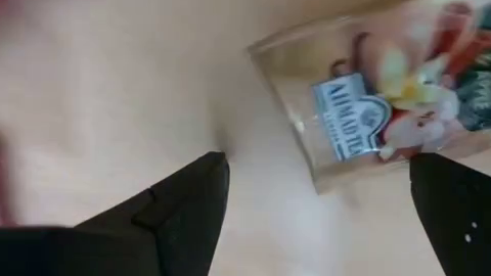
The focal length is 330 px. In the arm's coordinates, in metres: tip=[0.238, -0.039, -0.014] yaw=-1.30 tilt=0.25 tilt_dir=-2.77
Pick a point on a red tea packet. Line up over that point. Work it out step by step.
Red tea packet: at (440, 85)
Where the gripper would land: (319, 158)
Error right in the image ≈ 0.029 m
Error up in the image ≈ 0.031 m
Image right, in the arm's axes = (cos(yaw), sin(yaw)) = (cos(-1.30), sin(-1.30)) = (0.267, -0.964)
Image up, in the arm's axes = (-sin(yaw), cos(yaw)) = (0.964, 0.267)
Move = error right · image right + error up · image up = 0.029 · (0.267, -0.964) + 0.031 · (0.964, 0.267) = (0.038, -0.020) m
New position = tip + move = (0.238, -0.039) + (0.038, -0.020) = (0.276, -0.059) m
Distance to move = √(0.038² + (-0.020)²) = 0.043 m
Lined up before the move (within 0.02 m)? 0.043 ≥ 0.02, so no
